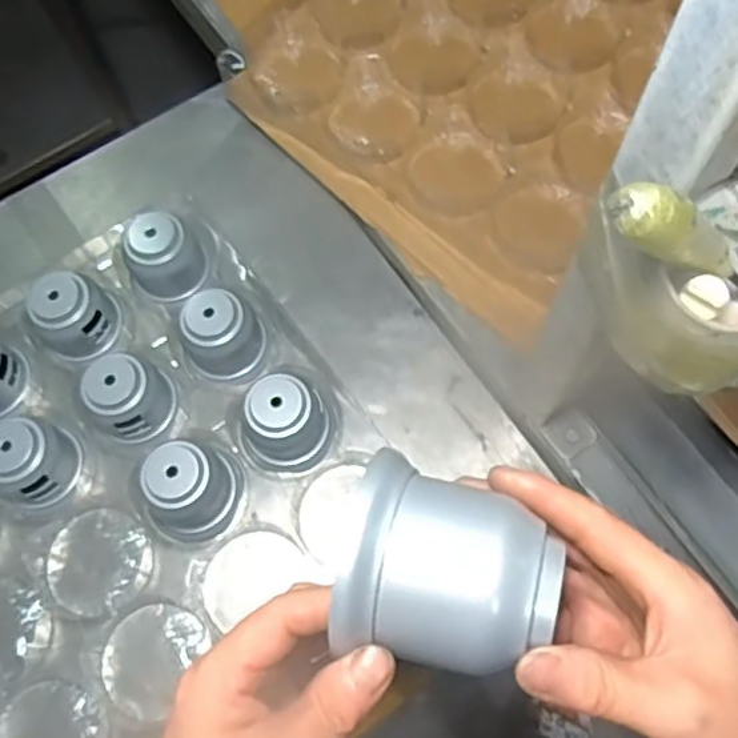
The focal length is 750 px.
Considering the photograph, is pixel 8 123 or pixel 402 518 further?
pixel 8 123

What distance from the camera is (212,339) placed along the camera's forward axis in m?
0.704

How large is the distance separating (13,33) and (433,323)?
1.353 metres

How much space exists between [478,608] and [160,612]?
1.683ft

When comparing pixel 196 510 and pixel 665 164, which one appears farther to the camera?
pixel 196 510

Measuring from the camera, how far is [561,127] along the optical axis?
78.4cm

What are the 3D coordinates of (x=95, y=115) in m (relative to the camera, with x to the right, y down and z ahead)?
(-0.650, -0.603, 1.780)

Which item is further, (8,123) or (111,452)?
(8,123)

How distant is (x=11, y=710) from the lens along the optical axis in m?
0.663

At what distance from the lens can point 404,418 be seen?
29.57 inches

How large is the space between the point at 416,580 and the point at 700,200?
22.7 centimetres

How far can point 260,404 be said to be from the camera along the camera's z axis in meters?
0.662

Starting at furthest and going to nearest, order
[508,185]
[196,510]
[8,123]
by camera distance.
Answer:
[8,123]
[508,185]
[196,510]

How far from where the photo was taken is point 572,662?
0.281 m

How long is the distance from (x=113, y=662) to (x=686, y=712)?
55.1 cm

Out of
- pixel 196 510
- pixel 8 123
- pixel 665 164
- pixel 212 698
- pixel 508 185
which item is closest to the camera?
pixel 212 698

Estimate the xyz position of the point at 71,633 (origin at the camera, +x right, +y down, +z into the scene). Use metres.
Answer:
(-0.266, 0.236, 0.670)

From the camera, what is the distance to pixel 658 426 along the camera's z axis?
2.305 ft

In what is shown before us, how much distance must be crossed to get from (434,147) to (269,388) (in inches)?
12.89

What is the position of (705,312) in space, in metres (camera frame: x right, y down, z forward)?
(0.150, -0.025, 0.335)

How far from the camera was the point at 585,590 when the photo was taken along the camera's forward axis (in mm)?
336

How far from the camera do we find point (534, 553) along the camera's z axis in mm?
292

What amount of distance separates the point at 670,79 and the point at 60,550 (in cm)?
65.2
